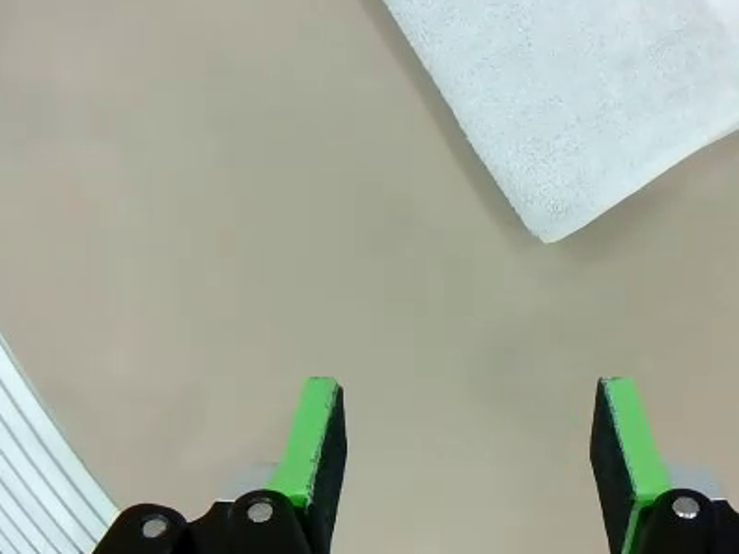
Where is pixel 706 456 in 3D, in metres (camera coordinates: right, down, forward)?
(0.198, 0.110, 0.360)

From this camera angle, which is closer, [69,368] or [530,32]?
[530,32]

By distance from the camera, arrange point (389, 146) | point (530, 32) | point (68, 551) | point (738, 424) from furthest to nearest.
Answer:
point (68, 551) > point (738, 424) > point (389, 146) > point (530, 32)

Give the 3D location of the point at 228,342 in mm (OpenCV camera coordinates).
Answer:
(-77, 36, 365)

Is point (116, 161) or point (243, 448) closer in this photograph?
point (116, 161)

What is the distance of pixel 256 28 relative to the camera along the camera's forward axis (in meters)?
0.313

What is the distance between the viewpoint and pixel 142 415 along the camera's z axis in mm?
387

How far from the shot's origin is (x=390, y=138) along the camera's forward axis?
32.3cm

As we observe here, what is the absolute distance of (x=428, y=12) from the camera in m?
0.300

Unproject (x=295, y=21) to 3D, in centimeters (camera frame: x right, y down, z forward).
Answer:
(-3.7, -12.2, 31.0)

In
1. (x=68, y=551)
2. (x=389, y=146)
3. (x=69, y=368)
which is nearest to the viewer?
(x=389, y=146)

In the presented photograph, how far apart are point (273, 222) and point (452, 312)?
102 millimetres

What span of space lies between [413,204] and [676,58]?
0.489ft

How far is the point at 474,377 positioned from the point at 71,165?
0.247m

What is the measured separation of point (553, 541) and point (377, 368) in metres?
0.160

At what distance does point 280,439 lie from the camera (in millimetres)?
382

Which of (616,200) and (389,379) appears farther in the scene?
(389,379)

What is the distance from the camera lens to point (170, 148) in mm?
336

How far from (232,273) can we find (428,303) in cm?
10.3

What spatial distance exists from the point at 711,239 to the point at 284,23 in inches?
9.58

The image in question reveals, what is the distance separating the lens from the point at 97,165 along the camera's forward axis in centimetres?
34.2

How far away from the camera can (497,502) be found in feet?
1.251

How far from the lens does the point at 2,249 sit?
0.364 metres
